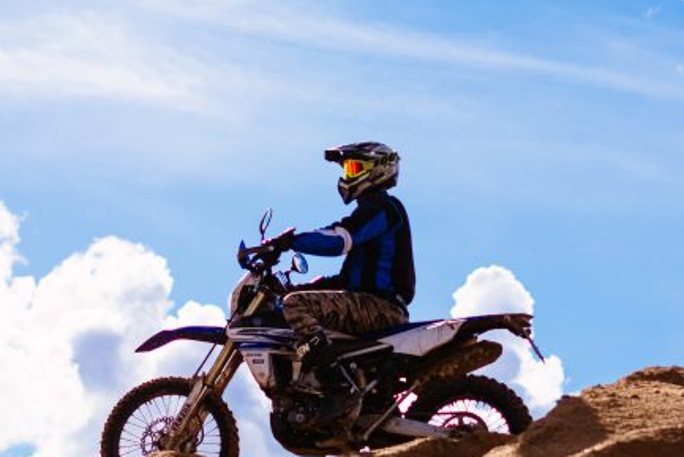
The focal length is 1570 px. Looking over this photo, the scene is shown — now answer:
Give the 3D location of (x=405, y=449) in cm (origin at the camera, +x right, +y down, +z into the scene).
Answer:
(35, 121, 861)

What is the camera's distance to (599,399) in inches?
325

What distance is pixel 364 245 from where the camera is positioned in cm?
1117

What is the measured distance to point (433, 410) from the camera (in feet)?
33.4

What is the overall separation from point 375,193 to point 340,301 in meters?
0.86

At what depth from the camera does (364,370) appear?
35.3ft

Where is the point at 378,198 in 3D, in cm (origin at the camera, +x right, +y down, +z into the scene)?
(26, -21, 1129)

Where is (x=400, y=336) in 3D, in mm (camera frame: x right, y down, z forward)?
(392, 720, 10533)

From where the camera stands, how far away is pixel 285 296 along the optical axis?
1117 cm

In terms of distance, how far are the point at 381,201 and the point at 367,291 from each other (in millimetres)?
671

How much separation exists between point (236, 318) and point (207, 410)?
0.72 metres

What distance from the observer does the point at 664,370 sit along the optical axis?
29.8 ft

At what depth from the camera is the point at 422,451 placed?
8602 millimetres

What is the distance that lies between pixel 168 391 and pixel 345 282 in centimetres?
158

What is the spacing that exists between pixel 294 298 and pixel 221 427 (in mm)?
1252

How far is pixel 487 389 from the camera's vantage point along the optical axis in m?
9.90

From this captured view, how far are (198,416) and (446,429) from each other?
2.22 metres

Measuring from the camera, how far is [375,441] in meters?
10.4
